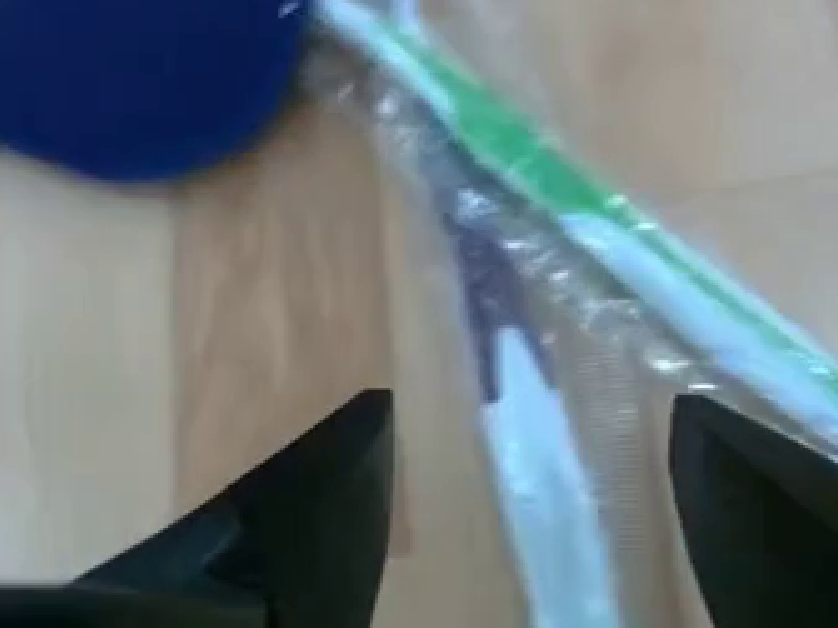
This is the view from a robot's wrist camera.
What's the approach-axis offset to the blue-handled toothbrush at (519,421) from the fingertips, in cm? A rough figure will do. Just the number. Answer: 3
